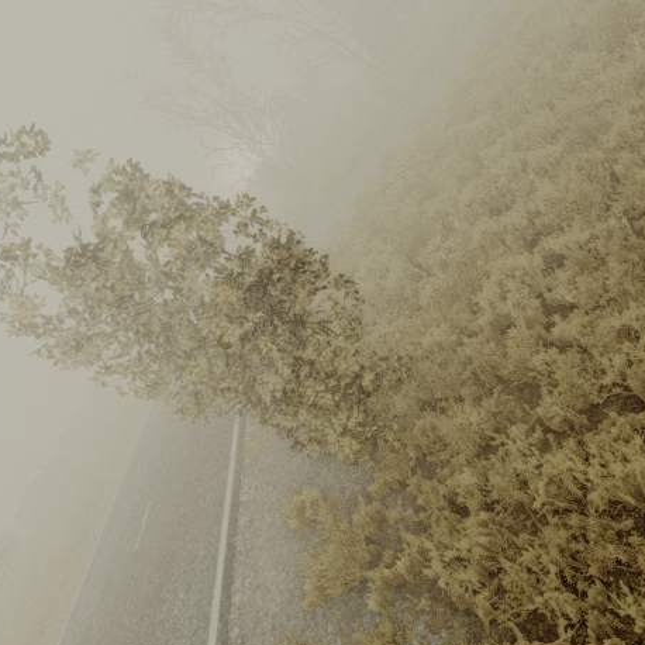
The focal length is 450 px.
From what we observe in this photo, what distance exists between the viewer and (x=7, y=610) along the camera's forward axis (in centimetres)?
1630

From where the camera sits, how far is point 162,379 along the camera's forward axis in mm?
8045

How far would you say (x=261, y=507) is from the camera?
797 cm

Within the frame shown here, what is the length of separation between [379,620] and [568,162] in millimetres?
7021

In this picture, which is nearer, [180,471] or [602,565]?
[602,565]

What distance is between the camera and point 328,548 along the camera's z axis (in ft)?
16.5

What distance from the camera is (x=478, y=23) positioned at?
17489 millimetres

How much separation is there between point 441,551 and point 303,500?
102 inches

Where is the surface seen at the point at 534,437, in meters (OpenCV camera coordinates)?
(2.32, 1.30, 5.23)

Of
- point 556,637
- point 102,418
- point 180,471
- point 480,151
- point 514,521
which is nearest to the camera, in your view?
point 556,637

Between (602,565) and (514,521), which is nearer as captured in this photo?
(602,565)

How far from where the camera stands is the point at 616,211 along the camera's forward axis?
5719mm

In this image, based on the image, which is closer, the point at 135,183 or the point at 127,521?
the point at 135,183

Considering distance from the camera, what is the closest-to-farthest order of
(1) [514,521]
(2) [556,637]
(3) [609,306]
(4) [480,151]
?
(2) [556,637]
(1) [514,521]
(3) [609,306]
(4) [480,151]

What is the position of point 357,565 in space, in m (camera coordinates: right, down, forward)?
(0.37, 2.78, 5.04)

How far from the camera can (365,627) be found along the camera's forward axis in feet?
16.2

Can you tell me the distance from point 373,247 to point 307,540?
22.8 feet

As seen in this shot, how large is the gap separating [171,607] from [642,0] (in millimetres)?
13490

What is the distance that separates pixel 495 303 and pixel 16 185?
6545 mm

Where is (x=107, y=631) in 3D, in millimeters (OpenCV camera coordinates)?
(-4581, 6600, 8772)

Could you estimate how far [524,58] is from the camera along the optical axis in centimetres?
1137
